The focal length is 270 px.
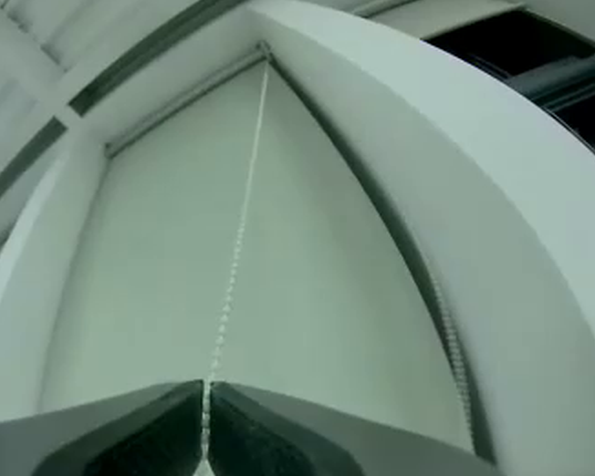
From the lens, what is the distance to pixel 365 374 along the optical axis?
287 millimetres

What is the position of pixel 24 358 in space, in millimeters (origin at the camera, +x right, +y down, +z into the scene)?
(-568, 265, 368)

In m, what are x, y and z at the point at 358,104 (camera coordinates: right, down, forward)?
(0.084, -0.170, 0.350)

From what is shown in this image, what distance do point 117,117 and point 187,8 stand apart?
491 millimetres

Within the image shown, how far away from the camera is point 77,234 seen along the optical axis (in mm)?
650

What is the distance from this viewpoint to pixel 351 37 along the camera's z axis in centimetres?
34.1

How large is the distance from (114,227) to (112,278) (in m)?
0.182

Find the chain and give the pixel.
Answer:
[240, 232]

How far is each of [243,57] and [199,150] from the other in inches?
17.88

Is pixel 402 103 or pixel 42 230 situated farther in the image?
pixel 42 230

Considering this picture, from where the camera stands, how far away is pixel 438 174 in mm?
232

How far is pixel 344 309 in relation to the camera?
337 mm

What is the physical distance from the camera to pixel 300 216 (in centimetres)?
44.2

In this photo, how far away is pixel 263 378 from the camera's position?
1.011ft

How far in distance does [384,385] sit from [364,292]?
11.0 cm

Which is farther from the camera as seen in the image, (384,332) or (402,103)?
(384,332)

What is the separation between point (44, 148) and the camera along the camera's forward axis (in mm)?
914

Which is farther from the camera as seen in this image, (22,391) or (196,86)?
(196,86)
